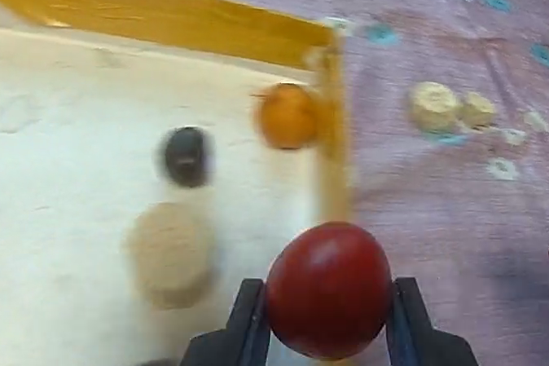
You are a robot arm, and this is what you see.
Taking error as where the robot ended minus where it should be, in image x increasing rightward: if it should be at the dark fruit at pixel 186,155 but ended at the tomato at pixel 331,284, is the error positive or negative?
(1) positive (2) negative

(1) positive

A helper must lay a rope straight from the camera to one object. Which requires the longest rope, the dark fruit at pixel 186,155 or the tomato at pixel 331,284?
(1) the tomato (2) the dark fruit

(2) the dark fruit

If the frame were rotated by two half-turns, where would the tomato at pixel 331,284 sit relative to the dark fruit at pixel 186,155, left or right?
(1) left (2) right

(2) right

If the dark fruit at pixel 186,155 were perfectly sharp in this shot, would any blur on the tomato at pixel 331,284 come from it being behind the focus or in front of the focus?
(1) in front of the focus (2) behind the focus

(1) in front of the focus

